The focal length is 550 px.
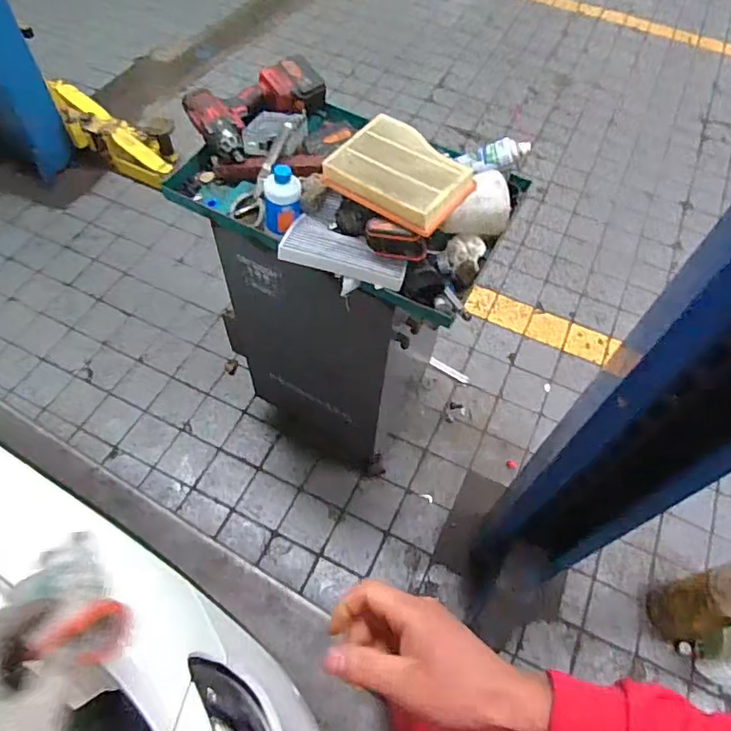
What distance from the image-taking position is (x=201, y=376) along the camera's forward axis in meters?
1.909

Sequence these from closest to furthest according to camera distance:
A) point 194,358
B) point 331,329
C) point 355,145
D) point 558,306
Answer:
point 355,145 < point 331,329 < point 194,358 < point 558,306

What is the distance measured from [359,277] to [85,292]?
156.0 cm

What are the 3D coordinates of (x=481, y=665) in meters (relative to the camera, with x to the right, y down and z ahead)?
(0.083, 0.216, 0.392)

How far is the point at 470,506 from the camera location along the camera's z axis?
5.661 ft

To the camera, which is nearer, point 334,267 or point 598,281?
point 334,267

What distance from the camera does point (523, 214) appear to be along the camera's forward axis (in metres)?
2.445

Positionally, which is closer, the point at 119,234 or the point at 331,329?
the point at 331,329

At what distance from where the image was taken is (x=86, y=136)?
7.764 feet

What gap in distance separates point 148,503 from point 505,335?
53.27 inches

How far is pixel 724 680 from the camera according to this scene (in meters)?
1.461

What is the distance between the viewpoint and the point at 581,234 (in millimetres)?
2409

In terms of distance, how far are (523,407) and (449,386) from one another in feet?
0.888

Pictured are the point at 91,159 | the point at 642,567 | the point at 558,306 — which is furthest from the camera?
the point at 91,159

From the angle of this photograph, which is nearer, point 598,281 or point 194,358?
point 194,358

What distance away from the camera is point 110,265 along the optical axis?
7.187 feet

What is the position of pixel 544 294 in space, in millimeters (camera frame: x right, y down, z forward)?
(723, -286, 2198)

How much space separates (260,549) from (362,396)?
1.826 feet

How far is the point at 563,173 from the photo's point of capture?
8.633ft

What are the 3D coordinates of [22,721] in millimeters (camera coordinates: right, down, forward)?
(-218, 226, 346)

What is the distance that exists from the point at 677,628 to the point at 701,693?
0.168m

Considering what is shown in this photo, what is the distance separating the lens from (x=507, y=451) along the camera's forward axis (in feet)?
5.915

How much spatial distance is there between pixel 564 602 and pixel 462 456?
516 mm
